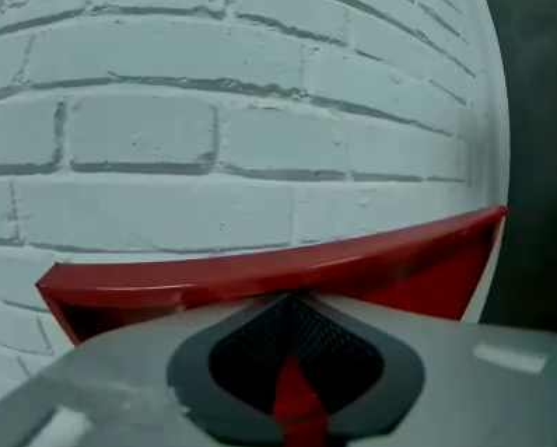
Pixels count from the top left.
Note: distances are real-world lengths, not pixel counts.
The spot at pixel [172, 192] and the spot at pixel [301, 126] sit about 11.1 cm from each other.
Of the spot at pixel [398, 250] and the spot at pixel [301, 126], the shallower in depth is the spot at pixel [398, 250].
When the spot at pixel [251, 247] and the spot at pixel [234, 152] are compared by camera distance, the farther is the spot at pixel [251, 247].
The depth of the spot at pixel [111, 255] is 13.7 cm.
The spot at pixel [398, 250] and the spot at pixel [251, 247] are 10.6 cm apart.
